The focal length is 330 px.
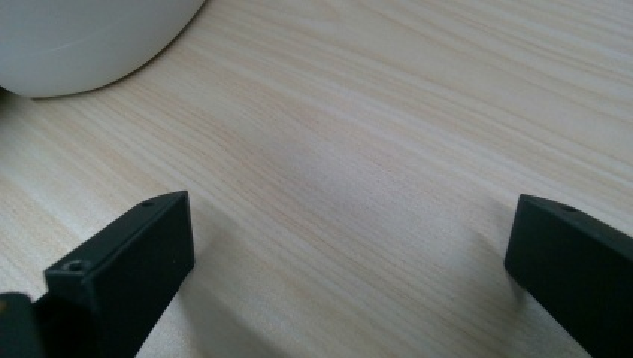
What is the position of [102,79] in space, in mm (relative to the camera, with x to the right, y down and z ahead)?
(-79, -37, 120)

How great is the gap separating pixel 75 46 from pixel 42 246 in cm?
6.5

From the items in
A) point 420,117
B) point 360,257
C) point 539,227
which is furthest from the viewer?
point 420,117

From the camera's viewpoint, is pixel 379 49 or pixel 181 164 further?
pixel 379 49

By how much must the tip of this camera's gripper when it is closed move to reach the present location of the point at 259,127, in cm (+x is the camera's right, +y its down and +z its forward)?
(-3.0, -2.8, 0.8)

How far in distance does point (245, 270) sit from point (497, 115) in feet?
0.357

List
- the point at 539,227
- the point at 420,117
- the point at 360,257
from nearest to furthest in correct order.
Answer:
the point at 539,227, the point at 360,257, the point at 420,117

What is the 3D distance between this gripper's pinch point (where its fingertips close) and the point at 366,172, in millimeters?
14

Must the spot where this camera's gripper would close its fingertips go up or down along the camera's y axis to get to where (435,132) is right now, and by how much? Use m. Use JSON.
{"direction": "up", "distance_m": 0.026}

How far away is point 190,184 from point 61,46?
5.9 cm

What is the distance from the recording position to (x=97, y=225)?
103 mm

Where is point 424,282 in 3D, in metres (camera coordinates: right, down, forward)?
(0.033, 0.031, 0.097)

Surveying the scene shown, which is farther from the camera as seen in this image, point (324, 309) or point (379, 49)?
point (379, 49)

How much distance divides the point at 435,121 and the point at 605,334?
8.1cm

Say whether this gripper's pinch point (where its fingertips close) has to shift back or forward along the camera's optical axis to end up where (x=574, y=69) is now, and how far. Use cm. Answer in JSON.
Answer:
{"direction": "forward", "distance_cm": 2.3}

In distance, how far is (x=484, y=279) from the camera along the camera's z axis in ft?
0.321

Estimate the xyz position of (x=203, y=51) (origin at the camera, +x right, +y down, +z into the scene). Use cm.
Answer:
(-4.7, -5.5, 13.7)

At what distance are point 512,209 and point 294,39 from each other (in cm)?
10.9

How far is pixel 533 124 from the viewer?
0.123 meters

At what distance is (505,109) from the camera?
0.126 m

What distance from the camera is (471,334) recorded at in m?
0.091

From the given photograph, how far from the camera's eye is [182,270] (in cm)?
8.1

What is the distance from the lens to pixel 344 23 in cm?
14.6

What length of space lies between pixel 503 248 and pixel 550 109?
6.4cm

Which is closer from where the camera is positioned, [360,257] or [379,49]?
[360,257]

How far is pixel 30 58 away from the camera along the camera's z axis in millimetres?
102

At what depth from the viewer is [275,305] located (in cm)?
9.4
